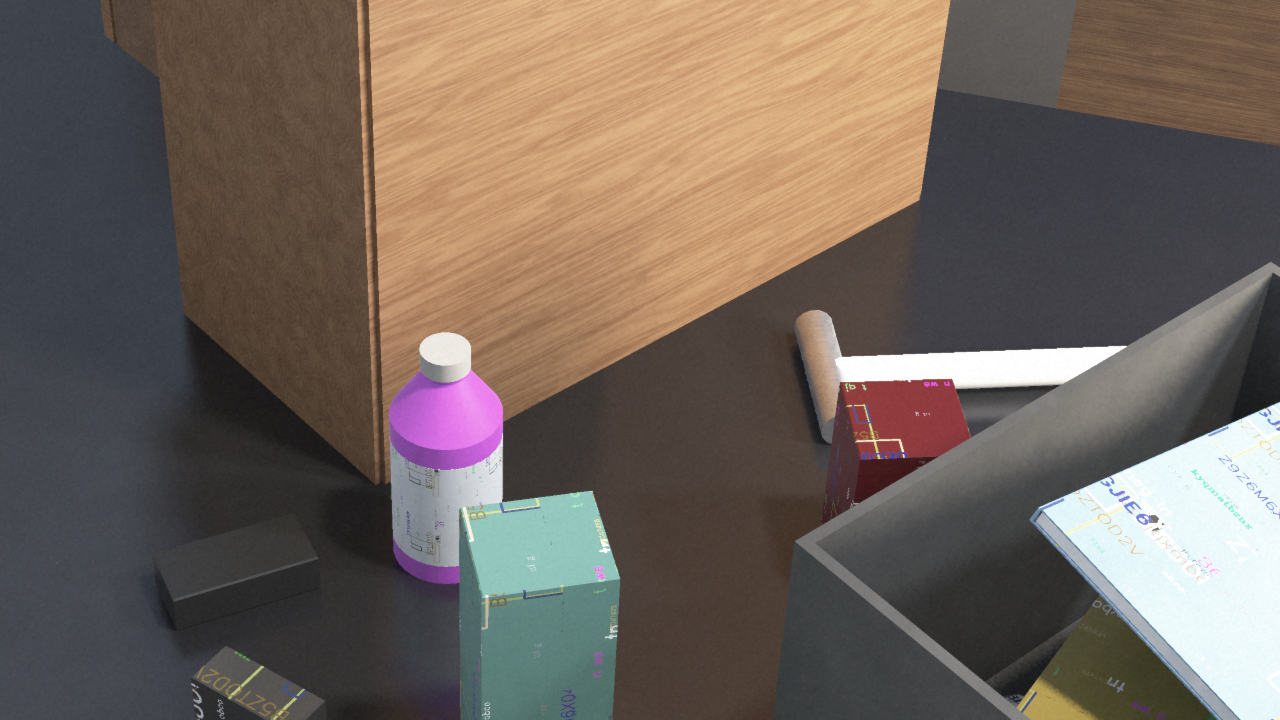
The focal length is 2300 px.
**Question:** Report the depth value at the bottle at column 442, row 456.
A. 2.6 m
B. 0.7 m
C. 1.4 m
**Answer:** C

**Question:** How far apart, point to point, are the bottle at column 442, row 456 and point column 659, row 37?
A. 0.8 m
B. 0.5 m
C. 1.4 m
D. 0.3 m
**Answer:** D

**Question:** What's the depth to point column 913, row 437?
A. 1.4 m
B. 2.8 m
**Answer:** A

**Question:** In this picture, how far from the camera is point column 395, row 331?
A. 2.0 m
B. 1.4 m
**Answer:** B

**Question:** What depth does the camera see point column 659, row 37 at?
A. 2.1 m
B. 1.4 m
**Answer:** B

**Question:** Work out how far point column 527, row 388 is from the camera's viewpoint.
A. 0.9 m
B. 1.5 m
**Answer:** B

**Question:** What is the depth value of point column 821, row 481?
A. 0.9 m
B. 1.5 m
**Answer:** B

